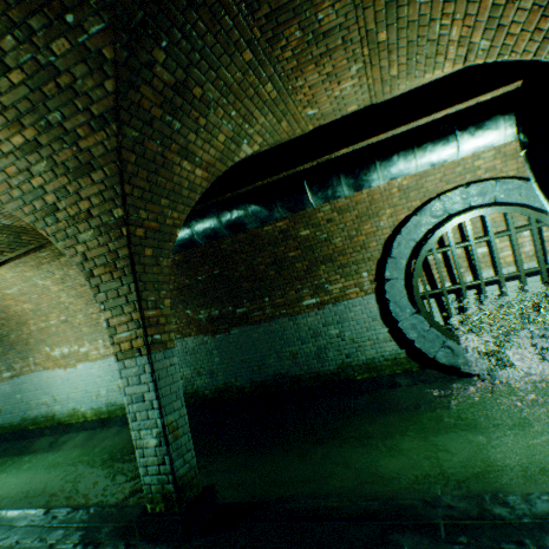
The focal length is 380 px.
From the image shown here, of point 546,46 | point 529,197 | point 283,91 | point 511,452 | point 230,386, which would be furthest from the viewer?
point 230,386

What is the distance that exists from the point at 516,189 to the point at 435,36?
3994mm

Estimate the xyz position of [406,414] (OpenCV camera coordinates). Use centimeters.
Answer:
(229, 248, 679)

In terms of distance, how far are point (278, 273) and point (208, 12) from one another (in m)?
5.82

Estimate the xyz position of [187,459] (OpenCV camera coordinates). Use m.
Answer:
(-0.93, 1.96, 3.85)

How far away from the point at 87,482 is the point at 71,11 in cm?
786

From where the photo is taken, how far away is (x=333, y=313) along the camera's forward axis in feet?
26.8

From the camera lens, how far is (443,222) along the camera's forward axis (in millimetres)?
7215

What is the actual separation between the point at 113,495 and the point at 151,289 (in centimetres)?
412

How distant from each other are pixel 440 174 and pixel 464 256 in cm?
161

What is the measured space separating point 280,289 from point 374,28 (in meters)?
5.45

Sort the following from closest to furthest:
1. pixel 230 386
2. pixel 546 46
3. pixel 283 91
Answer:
pixel 546 46
pixel 283 91
pixel 230 386

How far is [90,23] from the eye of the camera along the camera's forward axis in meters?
2.56

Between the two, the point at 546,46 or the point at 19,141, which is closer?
the point at 19,141

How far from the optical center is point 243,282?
8.68 metres

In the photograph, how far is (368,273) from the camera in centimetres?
794

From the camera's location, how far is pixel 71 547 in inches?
147

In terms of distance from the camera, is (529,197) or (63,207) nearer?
(63,207)

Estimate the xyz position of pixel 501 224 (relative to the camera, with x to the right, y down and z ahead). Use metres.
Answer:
(4.04, -0.87, 7.25)

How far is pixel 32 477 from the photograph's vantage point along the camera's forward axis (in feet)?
26.8

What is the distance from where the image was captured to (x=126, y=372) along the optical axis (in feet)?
12.4

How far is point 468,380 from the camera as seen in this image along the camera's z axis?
7.15 metres
